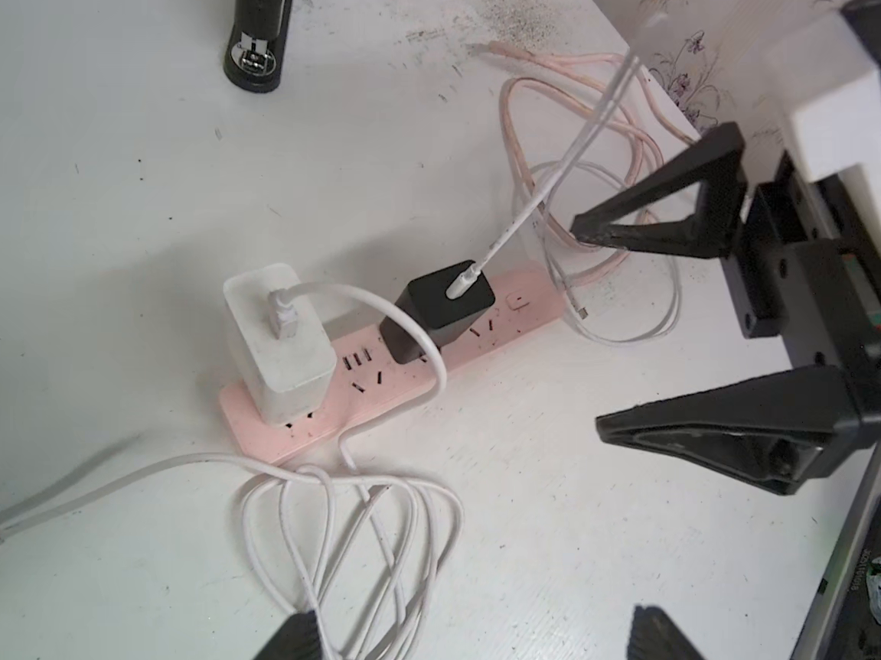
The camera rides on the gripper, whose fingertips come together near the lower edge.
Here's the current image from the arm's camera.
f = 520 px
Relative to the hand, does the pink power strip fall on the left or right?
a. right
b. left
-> b
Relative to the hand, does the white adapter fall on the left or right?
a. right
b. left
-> b
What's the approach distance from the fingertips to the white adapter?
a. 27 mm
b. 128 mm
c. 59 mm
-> b
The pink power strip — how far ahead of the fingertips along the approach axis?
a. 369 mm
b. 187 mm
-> b
